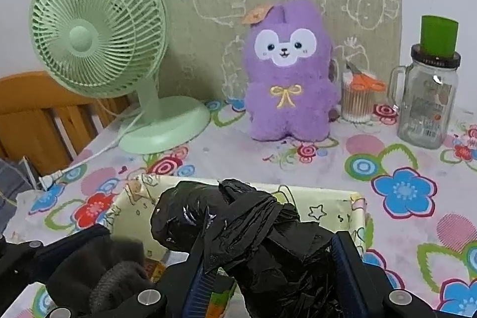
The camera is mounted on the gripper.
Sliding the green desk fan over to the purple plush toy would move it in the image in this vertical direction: down.
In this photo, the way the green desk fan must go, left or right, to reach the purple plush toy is right.
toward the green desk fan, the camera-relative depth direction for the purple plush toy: closer
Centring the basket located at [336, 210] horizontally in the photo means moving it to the left.
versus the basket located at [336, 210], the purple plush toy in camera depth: farther
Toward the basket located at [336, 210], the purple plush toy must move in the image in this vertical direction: down.
